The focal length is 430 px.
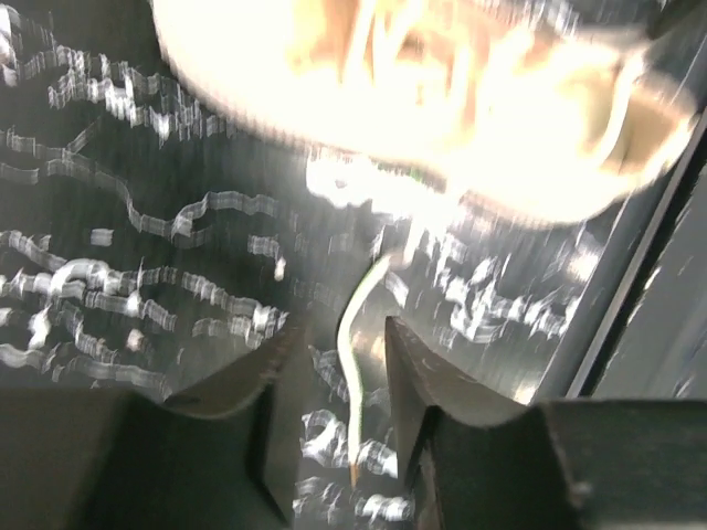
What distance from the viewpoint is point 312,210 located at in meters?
0.245

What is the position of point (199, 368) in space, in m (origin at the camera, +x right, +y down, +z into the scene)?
(-0.091, 0.058, 0.250)

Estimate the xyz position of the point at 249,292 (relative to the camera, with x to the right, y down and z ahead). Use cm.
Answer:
(-6.1, 1.3, 24.7)

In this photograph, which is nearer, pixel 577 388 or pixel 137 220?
pixel 137 220

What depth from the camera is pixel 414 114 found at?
0.605 ft

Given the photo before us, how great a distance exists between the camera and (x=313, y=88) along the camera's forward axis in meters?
0.184

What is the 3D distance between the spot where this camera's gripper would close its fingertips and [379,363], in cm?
13.0

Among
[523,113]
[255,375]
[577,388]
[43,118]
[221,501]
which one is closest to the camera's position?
[221,501]

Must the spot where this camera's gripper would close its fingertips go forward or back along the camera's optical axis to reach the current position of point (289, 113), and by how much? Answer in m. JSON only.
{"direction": "forward", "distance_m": 0.041}

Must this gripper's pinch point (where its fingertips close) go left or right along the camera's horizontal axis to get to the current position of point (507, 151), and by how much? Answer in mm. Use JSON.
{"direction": "right", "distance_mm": 69}

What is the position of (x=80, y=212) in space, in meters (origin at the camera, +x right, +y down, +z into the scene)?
(-0.143, -0.029, 0.222)

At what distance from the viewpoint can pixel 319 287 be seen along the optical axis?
0.836 ft

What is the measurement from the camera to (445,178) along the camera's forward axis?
22.7 centimetres

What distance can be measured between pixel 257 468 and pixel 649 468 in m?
0.065

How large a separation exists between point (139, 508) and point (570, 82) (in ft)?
0.709

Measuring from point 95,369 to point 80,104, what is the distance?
14.1 cm

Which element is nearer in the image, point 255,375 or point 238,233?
point 255,375

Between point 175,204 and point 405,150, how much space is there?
12.6 cm

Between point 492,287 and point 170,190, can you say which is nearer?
point 170,190

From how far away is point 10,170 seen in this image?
212 mm

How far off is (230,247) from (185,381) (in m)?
0.083

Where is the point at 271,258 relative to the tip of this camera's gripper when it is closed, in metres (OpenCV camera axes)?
(-0.046, -0.025, 0.097)

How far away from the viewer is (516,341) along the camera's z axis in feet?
0.947

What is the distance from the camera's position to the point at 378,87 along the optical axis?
181mm

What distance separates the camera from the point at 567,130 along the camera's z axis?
0.195 metres

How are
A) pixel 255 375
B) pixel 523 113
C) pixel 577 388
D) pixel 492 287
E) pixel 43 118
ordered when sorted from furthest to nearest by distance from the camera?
pixel 577 388
pixel 492 287
pixel 43 118
pixel 523 113
pixel 255 375

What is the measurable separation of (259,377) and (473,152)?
0.473 feet
